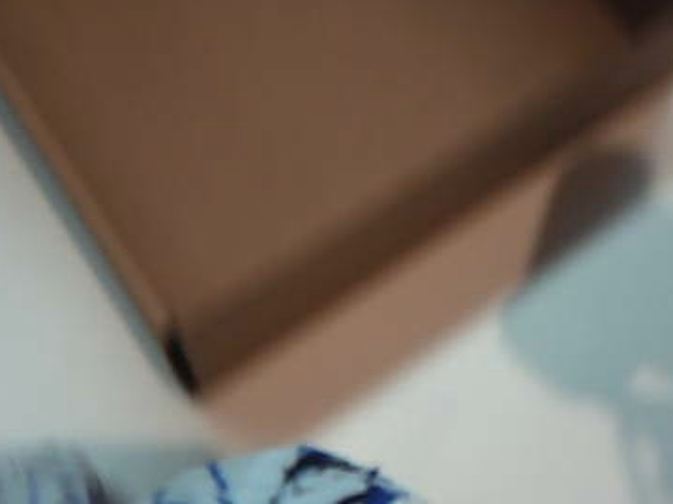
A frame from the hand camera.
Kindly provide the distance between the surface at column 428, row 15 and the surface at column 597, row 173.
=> Close to 7.8cm.
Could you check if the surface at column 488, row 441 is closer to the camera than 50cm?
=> Yes.
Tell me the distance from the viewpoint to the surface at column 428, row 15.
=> The depth is 29.5cm.
